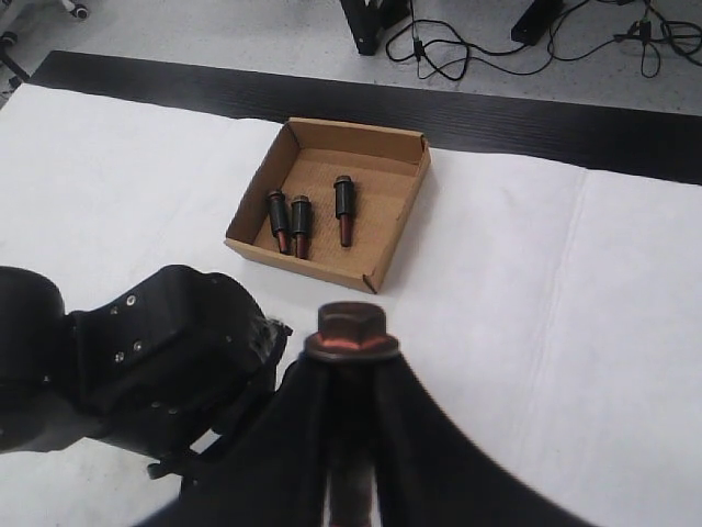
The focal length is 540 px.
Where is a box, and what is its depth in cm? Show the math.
Pixel: (328, 166)
Edges: (299, 272), (357, 124)
Span in pixels = √((357 − 299)² + (272 − 124)²) = 159 px
Physical span ≈ 15.9 cm
Depth = focal length × physical span ÷ span in pixels = 540 × 15.9 ÷ 159 = 54.0 cm
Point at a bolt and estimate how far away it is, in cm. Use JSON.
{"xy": [351, 333], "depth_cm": 10.7}
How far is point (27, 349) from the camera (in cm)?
22.4
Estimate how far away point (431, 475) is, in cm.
7.1
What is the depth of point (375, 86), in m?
0.614
